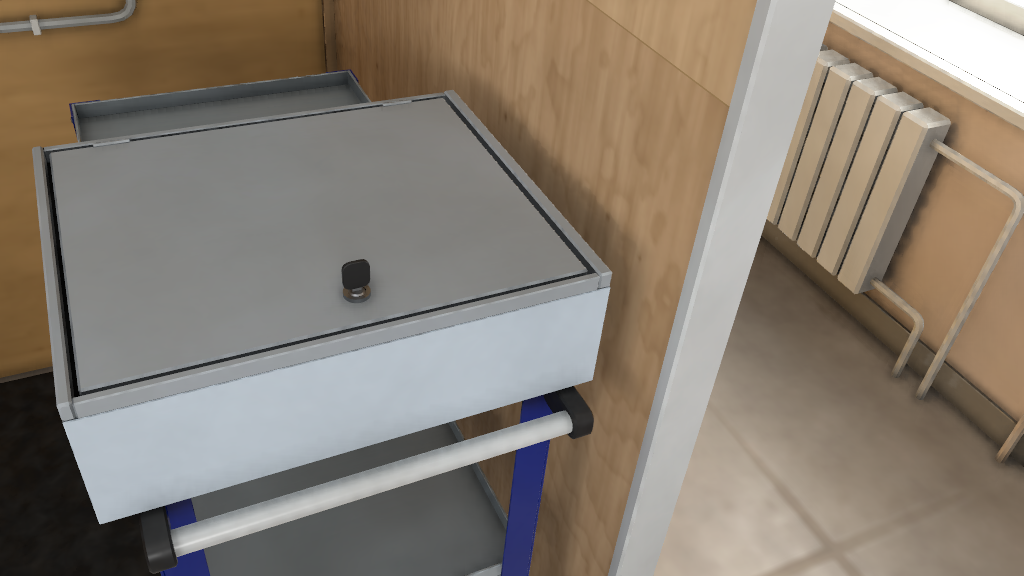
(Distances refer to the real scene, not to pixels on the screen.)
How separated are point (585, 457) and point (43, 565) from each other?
1.098 m

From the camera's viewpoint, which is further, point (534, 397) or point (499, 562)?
point (499, 562)

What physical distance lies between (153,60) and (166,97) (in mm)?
414

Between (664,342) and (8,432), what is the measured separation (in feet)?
5.062

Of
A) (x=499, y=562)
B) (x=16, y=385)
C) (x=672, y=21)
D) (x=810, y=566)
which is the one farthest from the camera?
(x=16, y=385)

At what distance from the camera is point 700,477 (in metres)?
1.853

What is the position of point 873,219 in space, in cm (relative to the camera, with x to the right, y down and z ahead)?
(86.1, -16.3, 205.4)

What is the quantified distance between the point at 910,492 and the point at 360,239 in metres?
1.536

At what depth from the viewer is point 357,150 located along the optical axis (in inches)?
36.93

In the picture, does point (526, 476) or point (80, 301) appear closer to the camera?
point (80, 301)

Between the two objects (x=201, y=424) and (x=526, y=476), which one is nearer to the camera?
(x=201, y=424)

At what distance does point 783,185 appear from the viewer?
2311 millimetres

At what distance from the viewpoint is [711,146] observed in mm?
725

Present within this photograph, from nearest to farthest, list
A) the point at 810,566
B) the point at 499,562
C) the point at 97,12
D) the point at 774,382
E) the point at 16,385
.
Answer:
the point at 499,562, the point at 97,12, the point at 810,566, the point at 16,385, the point at 774,382

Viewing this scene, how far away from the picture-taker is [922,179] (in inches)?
77.94

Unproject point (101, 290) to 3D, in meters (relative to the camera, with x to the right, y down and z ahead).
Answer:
(-0.346, 0.002, 0.728)

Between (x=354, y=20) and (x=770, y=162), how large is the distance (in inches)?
43.24

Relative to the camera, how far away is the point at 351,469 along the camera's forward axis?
1.228 meters

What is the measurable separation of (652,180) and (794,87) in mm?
172

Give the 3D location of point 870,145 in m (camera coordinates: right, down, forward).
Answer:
(0.837, -0.333, 2.015)

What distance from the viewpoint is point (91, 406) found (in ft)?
2.088

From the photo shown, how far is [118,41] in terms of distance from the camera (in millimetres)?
1600

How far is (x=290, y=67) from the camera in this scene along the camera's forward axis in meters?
1.774
